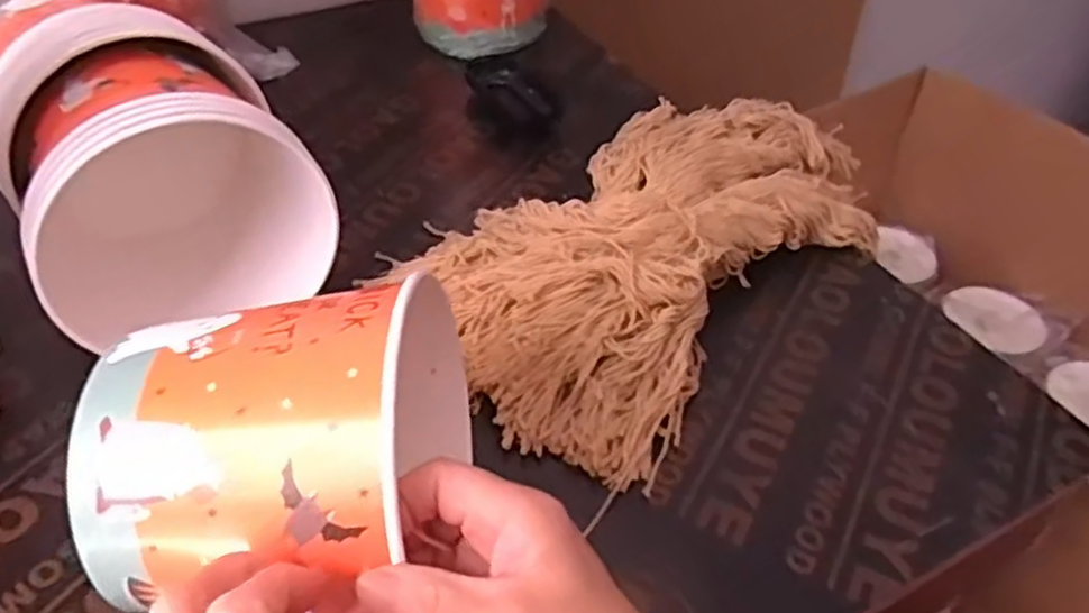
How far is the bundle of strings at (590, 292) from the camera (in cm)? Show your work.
Endpoints: (505, 448), (849, 146)
True span ≈ 32.1 cm
Apparent span = √((849 − 505)² + (448 − 146)²) = 458 px
Focal length ≈ 830 px
Depth = focal length × true span / apparent span = 830 × 32.1 / 458 = 58.2 cm
